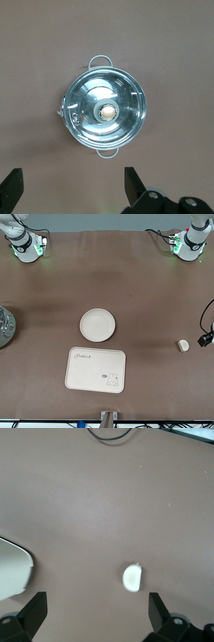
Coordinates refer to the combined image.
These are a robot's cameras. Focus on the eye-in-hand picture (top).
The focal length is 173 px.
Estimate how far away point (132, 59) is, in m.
0.612
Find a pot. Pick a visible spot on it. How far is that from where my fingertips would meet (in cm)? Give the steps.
Where the fingertips would meet: pixel (73, 170), depth ≈ 16.4 cm
Pot: pixel (104, 111), depth ≈ 44.5 cm
Forward = object depth − fingertip depth = 44.5 − 16.4 = 28.1 cm
Right of the fingertips ≈ 6.0 cm
Down from the fingertips ≈ -5.0 cm
Distance = √(forward² + right² + down²) = √(28.1² + 6.0² + (-5.0)²) = 29.2 cm
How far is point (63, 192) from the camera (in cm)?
65.4
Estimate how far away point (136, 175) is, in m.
0.131
